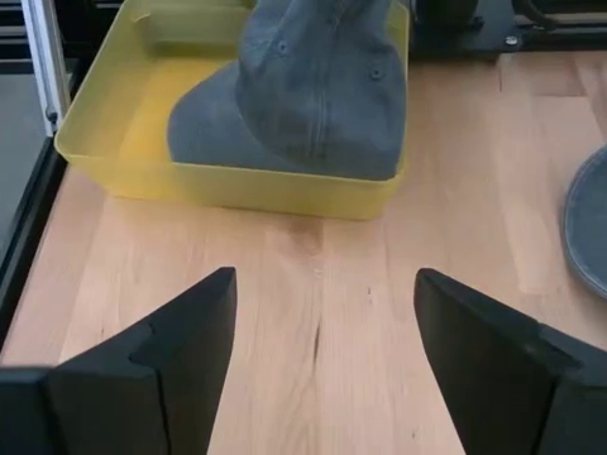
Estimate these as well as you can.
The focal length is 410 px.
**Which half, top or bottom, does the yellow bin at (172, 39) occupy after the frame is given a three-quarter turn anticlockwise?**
top

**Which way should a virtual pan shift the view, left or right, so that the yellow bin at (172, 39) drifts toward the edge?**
right

